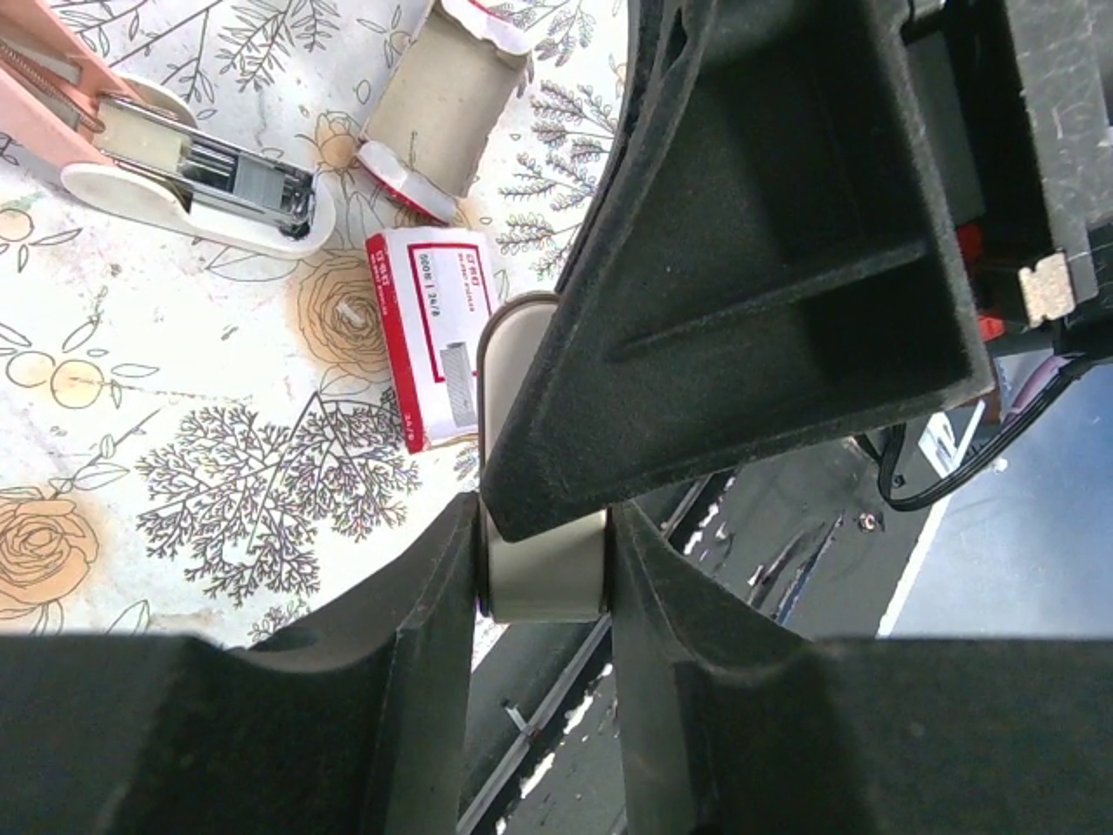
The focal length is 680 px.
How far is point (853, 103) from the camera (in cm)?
8.9
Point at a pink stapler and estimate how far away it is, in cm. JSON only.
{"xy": [129, 148], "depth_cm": 16.5}
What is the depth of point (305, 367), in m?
0.20
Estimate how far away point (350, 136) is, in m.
0.22
